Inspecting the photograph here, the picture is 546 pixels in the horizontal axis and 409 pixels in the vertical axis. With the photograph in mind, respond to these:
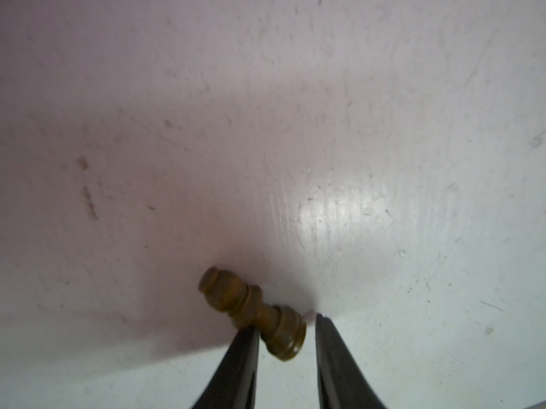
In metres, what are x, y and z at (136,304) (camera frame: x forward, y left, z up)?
(0.085, 0.048, -0.033)

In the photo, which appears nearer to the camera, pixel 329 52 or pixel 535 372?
pixel 329 52

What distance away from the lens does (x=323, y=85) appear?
0.067 metres

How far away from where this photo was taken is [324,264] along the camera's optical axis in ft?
0.299

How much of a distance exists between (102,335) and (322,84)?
11.2 centimetres

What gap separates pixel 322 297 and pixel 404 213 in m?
0.047

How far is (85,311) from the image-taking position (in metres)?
0.084

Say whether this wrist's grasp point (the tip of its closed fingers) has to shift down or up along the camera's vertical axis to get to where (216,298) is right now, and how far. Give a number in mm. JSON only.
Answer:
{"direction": "up", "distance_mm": 18}

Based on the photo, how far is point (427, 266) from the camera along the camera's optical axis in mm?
100

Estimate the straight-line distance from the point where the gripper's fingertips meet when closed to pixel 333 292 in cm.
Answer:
2.5

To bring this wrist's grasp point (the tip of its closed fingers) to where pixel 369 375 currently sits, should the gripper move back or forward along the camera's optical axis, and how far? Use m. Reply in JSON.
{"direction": "forward", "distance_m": 0.026}

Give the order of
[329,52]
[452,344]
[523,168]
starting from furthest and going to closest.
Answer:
[452,344] → [523,168] → [329,52]

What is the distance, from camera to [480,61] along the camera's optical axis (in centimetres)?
7.1

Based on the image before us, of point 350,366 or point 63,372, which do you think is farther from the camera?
point 63,372

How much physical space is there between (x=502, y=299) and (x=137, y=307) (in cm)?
17.4

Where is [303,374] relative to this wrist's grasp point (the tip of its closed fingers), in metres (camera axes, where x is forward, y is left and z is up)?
(0.017, -0.010, -0.029)

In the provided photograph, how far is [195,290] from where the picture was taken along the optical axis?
87mm

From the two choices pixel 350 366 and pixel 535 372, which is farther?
pixel 535 372

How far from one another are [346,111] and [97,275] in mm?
95

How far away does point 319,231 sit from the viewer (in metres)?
0.085

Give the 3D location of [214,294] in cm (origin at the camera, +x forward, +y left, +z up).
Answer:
(8.2, 2.0, -3.0)

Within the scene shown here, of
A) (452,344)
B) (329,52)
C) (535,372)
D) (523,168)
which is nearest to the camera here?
(329,52)

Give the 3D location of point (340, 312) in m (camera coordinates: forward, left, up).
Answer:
(0.102, -0.030, -0.045)

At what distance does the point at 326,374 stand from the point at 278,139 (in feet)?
0.247

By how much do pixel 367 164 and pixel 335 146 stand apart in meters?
0.014

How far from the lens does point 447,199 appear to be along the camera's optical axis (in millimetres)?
88

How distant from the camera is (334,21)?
6.2 cm
